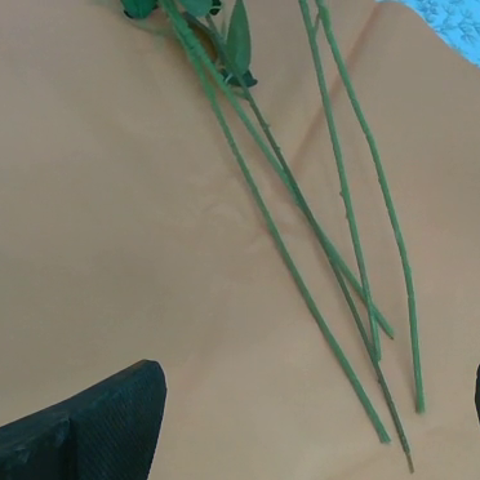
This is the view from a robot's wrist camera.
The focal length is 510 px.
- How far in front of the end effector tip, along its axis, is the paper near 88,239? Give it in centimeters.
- approximately 17.7 cm
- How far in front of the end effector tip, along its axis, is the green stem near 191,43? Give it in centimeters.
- approximately 34.9 cm
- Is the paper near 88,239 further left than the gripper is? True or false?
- true
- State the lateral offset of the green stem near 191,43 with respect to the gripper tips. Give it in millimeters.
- left by 106 mm
